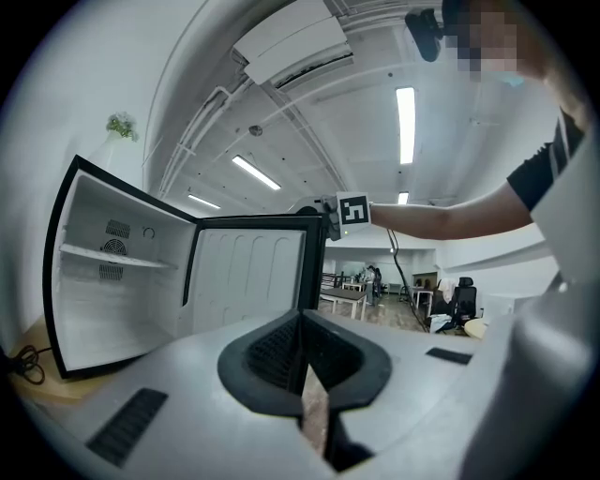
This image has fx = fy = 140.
Work out how far point (327,184) is from the camera's viewpoint. Reply in plain English.
Close to 3.90 m.
Point (301,150) is it farther from camera than point (341,234)?
Yes.
What distance separates point (404,138) from the camera? Reply in plain English.
1.36 m, roughly.
How far does the camera sit from point (292,317)? Reply in plain English.
I'd estimate 0.10 m.
From where this photo was taken, how far away is point (373,128)? Reply in plain English.
1.90 m from the camera.
